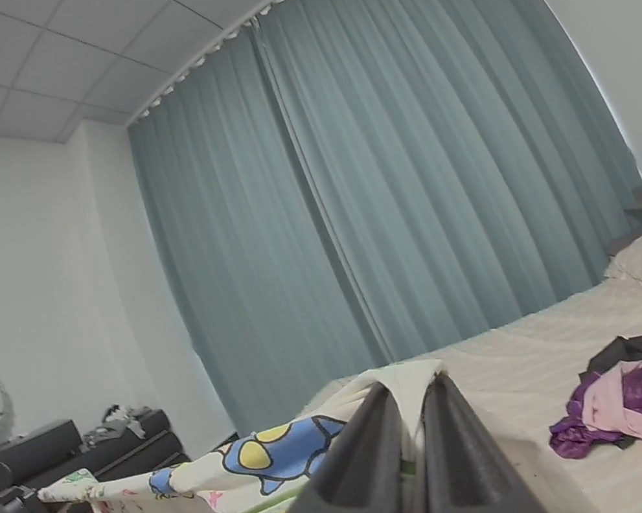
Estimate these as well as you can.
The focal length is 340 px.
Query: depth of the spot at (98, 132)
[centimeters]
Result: 265.3 centimeters
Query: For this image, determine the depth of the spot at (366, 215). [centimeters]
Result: 192.8 centimeters
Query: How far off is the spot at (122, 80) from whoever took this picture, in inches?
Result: 91.7 inches
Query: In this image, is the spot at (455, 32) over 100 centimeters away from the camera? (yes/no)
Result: Yes
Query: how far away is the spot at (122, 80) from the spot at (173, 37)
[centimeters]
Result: 57.7 centimeters
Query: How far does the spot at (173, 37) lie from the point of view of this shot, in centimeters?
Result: 211.5 centimeters
